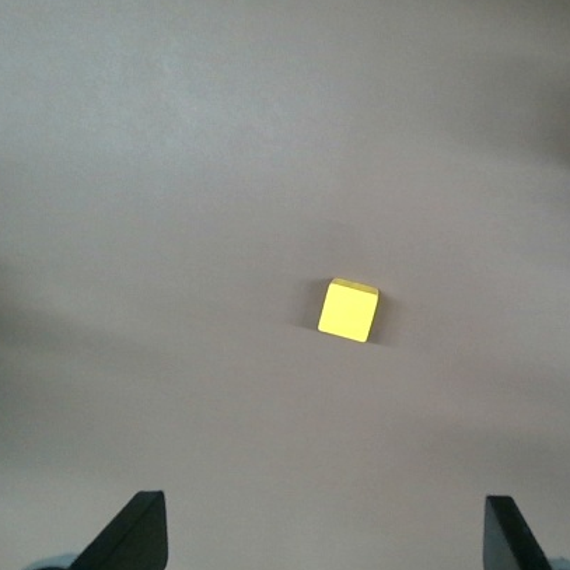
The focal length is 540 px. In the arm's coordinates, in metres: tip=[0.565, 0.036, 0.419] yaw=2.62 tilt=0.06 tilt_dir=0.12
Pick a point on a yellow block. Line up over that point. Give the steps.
Yellow block: pixel (348, 308)
Spot straight below the gripper: (368, 315)
Gap right in the picture ~ -0.020 m
Gap up in the picture ~ 0.006 m
Picture right, in the arm's axes = (cos(yaw), sin(yaw)) = (cos(2.62), sin(2.62)) = (-0.867, 0.498)
Picture up, in the arm's axes = (-sin(yaw), cos(yaw)) = (-0.498, -0.867)
Move = gap right * picture right + gap up * picture up = -0.020 * (-0.867, 0.498) + 0.006 * (-0.498, -0.867) = (0.014, -0.015) m
Goal = tip + move = (0.565, 0.036) + (0.014, -0.015) = (0.579, 0.021) m
Length of the move = sqrt(0.014**2 + (-0.015)**2) = 0.021 m
Lined up before moving (within 0.02 m)? 0.021 >= 0.02, so no
